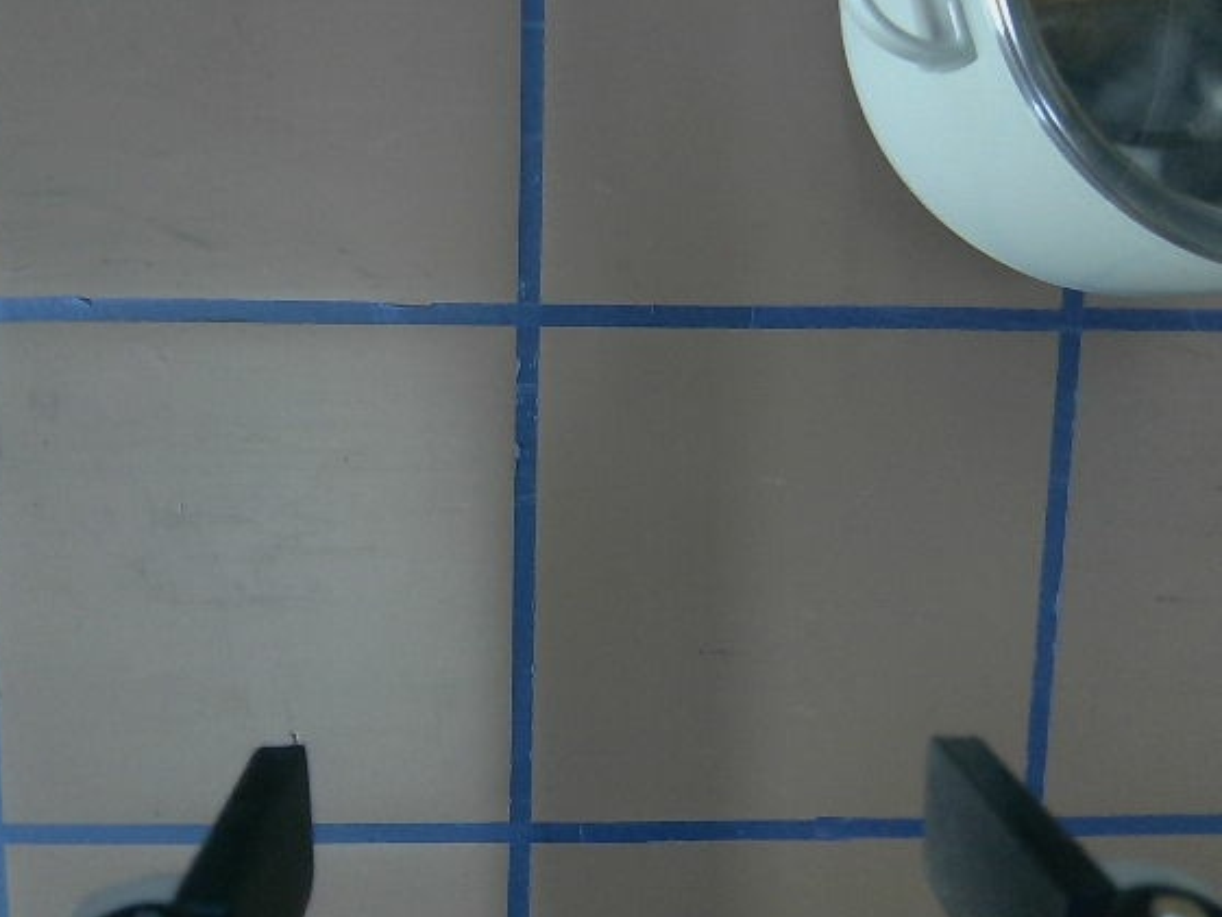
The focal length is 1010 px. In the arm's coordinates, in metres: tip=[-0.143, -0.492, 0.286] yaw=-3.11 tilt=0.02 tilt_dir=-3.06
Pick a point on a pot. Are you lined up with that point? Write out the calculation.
Pot: at (1031, 18)
Where the gripper would land: (544, 465)
Offset right in the image ≈ 0.142 m
Offset up in the image ≈ 0.156 m
Image right, in the arm's axes = (cos(yaw), sin(yaw)) = (cos(-3.11), sin(-3.11)) = (-1.000, -0.032)
Image up, in the arm's axes = (-sin(yaw), cos(yaw)) = (0.032, -1.000)
Move = offset right * image right + offset up * image up = 0.142 * (-1.000, -0.032) + 0.156 * (0.032, -1.000) = (-0.137, -0.161) m
Goal = tip + move = (-0.143, -0.492) + (-0.137, -0.161) = (-0.280, -0.653) m
Distance to move = sqrt((-0.137)^2 + (-0.161)^2) = 0.211 m
Lined up (within 0.02 m)? 0.211 >= 0.02, so no
